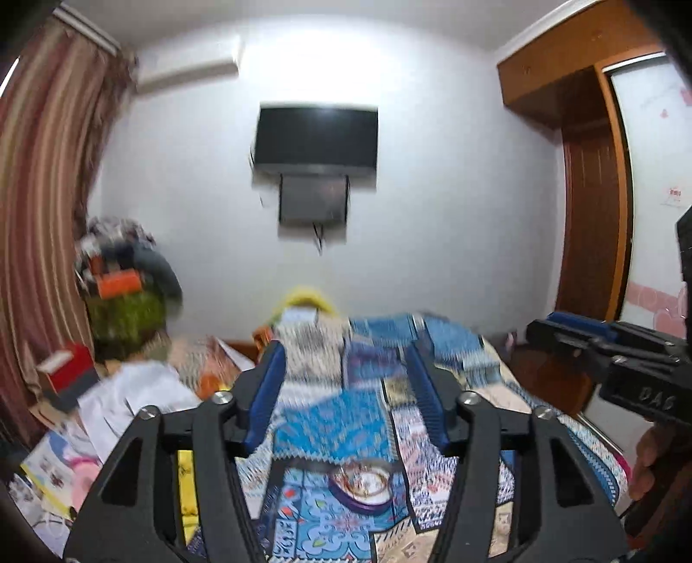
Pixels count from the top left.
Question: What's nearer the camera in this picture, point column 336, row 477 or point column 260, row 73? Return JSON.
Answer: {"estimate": "point column 336, row 477"}

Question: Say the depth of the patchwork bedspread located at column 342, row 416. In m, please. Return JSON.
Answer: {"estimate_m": 0.49}

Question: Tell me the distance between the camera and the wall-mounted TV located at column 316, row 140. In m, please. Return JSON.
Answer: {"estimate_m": 1.41}

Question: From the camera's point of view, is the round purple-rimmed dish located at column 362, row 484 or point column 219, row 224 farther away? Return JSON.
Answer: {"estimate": "point column 219, row 224"}

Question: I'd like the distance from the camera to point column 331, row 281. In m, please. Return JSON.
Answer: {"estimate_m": 1.66}

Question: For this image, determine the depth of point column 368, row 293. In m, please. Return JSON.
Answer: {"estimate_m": 1.70}

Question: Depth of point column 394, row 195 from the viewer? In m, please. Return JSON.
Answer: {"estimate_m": 1.59}

